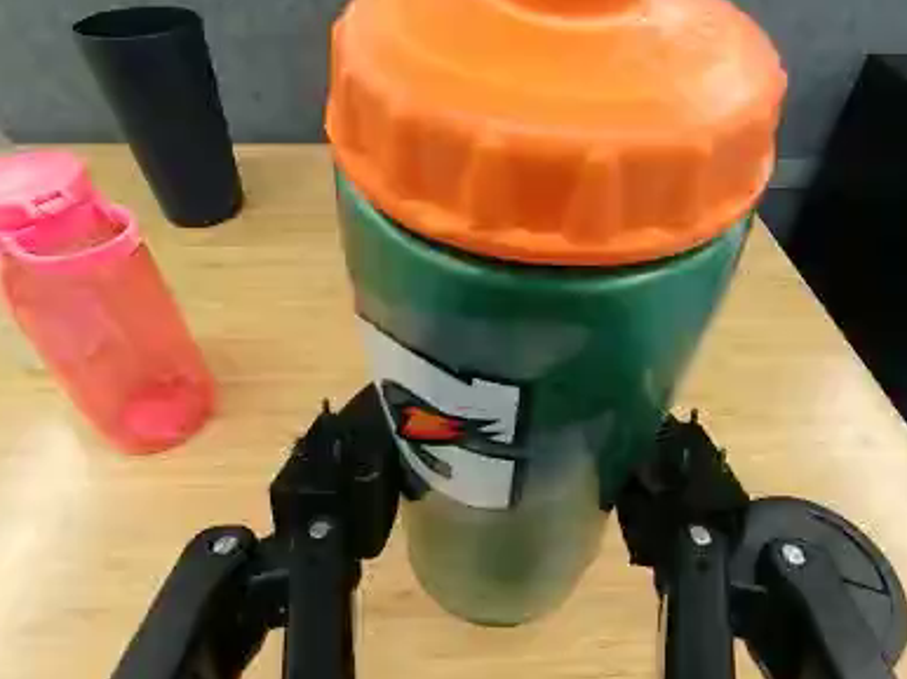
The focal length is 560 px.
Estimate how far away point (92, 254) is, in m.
0.237
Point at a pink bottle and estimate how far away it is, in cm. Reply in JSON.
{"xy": [81, 285], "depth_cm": 24.3}
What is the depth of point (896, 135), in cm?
58.6
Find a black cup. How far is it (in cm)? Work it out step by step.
Pixel: (149, 52)
Edge pixels: (123, 129), (219, 97)
Apparent size = sqrt((219 - 123)^2 + (129 - 97)^2) = 101 px
Real size ≈ 7.7 cm
Depth = focal length * real size / apparent size = 560 * 7.7 / 101 = 42.7 cm
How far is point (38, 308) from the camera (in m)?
0.248
